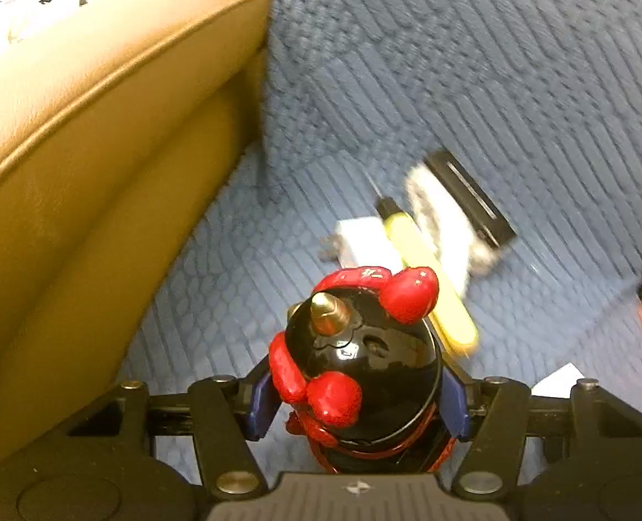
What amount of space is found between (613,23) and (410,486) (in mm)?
286

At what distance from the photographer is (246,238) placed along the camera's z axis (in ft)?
0.922

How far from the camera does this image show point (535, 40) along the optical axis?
0.212 m

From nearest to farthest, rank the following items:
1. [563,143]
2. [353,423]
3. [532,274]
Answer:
[353,423] → [563,143] → [532,274]

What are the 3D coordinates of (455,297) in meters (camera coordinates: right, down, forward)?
(0.074, 0.020, 0.218)

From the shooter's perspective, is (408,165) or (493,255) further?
(408,165)

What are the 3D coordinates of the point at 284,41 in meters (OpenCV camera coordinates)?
(-0.028, -0.148, 0.250)

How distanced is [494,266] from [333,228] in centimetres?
12.5

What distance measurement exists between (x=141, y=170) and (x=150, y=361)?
0.343 ft

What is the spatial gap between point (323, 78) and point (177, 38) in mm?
116

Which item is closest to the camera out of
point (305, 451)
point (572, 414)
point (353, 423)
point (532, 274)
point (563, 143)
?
point (572, 414)

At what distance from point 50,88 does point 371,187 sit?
22.9 centimetres

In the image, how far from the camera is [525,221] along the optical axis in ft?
0.945

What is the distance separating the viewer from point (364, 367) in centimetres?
11.6

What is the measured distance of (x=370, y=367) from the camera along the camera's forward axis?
0.116 meters

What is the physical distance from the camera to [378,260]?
0.817 feet

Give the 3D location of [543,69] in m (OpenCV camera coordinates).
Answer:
(0.144, -0.129, 0.222)

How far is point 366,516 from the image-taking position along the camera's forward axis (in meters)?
0.053

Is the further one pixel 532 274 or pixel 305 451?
pixel 532 274

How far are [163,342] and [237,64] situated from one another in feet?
0.581

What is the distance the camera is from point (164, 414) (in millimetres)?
95

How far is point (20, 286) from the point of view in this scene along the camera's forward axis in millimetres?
123

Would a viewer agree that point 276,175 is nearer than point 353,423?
No
